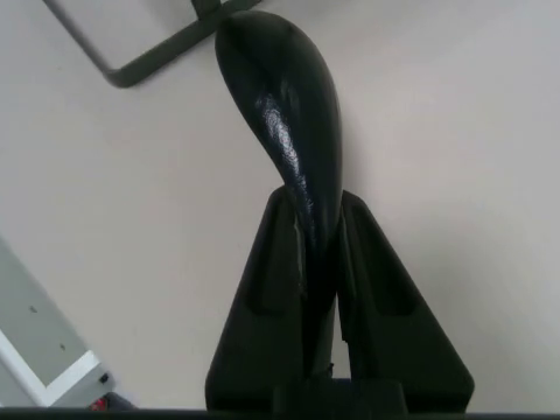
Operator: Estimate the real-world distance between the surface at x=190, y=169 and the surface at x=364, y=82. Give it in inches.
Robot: 4.0 inches.
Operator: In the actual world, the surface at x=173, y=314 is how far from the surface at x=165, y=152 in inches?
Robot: 2.9 inches.
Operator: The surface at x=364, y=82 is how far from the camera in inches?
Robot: 7.8 inches.
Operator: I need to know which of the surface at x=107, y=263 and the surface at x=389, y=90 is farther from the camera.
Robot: The surface at x=389, y=90.
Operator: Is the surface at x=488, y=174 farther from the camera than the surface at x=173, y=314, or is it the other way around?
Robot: The surface at x=488, y=174.
